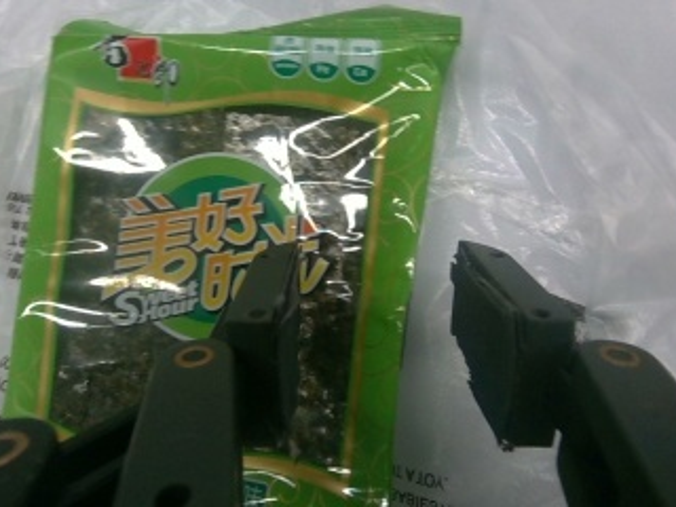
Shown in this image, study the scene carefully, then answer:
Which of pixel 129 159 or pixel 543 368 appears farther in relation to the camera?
pixel 129 159

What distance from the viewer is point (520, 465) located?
11.7 centimetres

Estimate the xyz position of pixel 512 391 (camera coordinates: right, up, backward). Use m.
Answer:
(0.028, -0.022, -0.074)

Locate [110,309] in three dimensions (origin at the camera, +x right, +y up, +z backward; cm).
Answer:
(-6.0, -1.5, -12.1)

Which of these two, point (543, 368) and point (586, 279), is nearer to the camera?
point (543, 368)

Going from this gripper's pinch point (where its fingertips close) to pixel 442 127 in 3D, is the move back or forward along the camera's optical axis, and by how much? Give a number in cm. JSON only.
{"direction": "forward", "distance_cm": 2.2}

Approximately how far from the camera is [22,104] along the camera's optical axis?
0.14 meters

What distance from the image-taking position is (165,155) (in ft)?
0.40

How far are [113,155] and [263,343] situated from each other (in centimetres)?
8.2

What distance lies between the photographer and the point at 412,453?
0.395ft

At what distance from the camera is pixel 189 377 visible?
63mm

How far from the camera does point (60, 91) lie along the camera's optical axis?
12.3 centimetres

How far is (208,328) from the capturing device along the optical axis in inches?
4.68

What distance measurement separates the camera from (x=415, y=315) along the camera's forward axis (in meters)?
0.13

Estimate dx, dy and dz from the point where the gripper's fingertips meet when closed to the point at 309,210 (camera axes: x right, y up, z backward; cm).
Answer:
(-1.6, 1.7, -0.5)

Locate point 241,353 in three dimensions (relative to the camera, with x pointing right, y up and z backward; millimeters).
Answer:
(-15, -15, -71)

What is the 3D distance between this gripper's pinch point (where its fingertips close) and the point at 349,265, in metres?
0.007

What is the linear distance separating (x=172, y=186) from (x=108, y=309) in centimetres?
3.6

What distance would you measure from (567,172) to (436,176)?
35mm

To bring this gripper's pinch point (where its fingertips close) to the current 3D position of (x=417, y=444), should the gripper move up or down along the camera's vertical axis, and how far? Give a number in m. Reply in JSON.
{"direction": "down", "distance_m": 0.044}

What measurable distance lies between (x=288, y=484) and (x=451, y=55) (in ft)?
0.37

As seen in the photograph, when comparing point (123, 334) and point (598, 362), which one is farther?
point (123, 334)

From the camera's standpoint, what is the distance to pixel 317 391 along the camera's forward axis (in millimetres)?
111

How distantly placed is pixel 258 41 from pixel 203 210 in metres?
0.05
